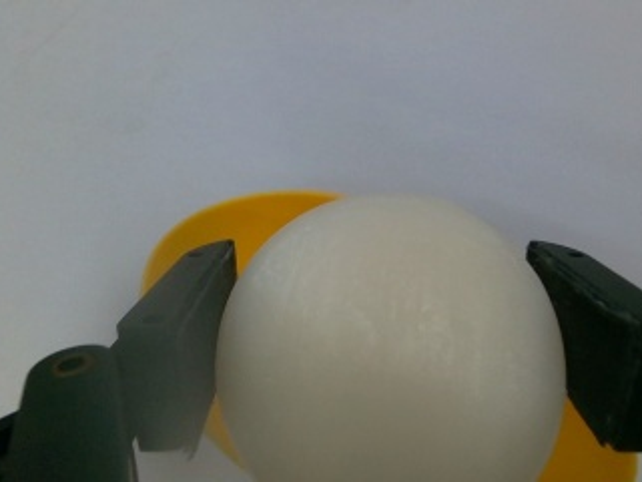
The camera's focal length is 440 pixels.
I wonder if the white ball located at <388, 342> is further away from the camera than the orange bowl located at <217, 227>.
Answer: No.
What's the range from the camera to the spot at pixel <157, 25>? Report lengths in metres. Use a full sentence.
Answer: Seen from the camera, the spot at pixel <157, 25> lies at a depth of 0.251 metres.
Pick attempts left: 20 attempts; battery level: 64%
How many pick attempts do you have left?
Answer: I have 20 pick attempts left.
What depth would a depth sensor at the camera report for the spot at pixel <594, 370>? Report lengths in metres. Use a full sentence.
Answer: The scene depth at the spot at pixel <594, 370> is 0.073 metres.
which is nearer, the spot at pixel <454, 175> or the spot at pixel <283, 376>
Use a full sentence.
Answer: Of the two, the spot at pixel <454, 175> and the spot at pixel <283, 376>, the one nearest the camera is the spot at pixel <283, 376>.
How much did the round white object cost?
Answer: I can't tell what it cost from the photo.
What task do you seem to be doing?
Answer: Moving a ball into or out of a container
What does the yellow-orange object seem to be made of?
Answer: It seems to be made of smooth plastic.
